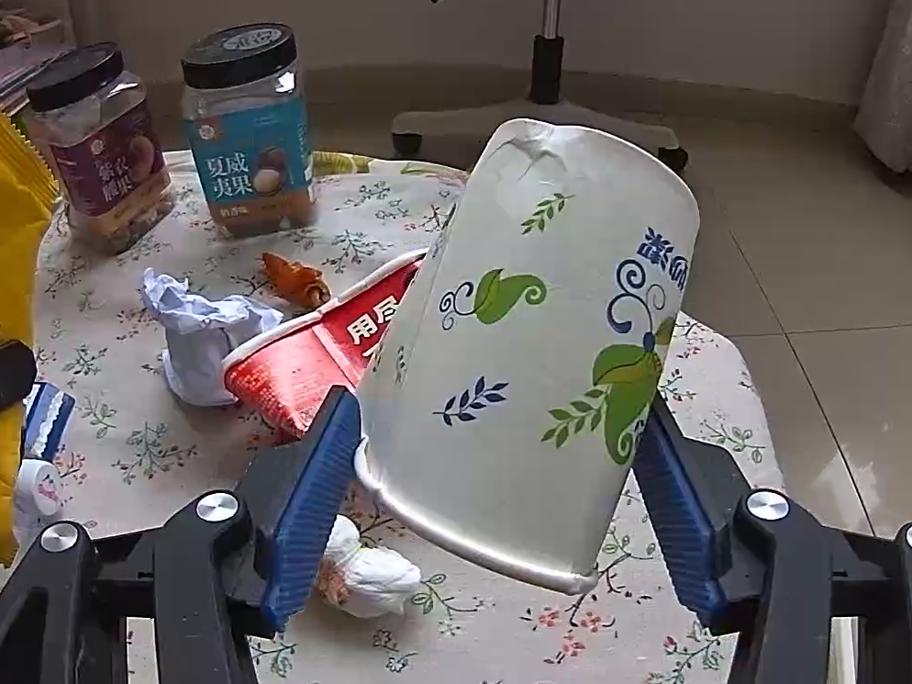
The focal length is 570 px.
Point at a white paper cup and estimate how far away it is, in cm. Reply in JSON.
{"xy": [507, 388], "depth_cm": 9.6}
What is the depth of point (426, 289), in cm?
11.3
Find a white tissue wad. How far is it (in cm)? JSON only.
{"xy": [192, 360], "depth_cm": 30.3}
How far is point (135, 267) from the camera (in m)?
0.40
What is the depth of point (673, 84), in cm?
130.3
